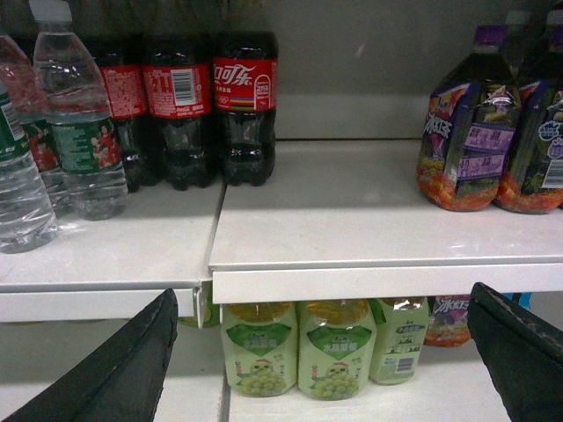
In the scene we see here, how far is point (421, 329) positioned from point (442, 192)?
18.1 cm

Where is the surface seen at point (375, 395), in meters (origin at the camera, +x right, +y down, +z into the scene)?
(0.120, 0.249, 0.487)

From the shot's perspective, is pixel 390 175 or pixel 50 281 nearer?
pixel 50 281

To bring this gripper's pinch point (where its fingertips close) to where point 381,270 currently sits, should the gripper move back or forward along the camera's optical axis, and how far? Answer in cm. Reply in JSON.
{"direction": "forward", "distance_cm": 22.8}

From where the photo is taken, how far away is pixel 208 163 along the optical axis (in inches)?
18.61

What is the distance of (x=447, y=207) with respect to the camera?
0.421 m

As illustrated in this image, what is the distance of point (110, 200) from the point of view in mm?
406

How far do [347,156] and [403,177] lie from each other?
104 mm

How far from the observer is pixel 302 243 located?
14.02 inches

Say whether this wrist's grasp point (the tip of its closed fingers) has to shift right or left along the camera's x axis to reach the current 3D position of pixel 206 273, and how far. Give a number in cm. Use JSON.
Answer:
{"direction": "left", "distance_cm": 8.9}

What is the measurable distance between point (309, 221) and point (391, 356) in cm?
22.7

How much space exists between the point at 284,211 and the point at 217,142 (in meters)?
0.140

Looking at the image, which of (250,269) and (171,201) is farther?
(171,201)

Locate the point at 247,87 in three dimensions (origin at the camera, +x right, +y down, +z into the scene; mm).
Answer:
(-49, -153, 406)

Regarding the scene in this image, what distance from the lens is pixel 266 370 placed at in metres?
0.454

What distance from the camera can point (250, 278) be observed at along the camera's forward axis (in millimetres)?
313

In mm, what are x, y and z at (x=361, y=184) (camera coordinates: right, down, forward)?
(100, -48, 488)

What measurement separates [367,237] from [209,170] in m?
0.236

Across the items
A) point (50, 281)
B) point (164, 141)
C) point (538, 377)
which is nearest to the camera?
point (538, 377)

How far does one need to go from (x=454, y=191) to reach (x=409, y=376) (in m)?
0.274

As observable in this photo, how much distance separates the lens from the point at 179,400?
0.484 meters

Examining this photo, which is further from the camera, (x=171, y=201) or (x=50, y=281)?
(x=171, y=201)

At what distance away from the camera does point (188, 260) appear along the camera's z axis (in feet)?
1.156

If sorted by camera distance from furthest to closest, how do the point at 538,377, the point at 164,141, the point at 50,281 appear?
the point at 164,141, the point at 50,281, the point at 538,377

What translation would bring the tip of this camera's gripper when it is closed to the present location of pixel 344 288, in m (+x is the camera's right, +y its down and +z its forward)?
(0.042, 0.043, 0.223)

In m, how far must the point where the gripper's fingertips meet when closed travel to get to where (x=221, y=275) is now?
0.223

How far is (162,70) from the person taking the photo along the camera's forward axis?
392 millimetres
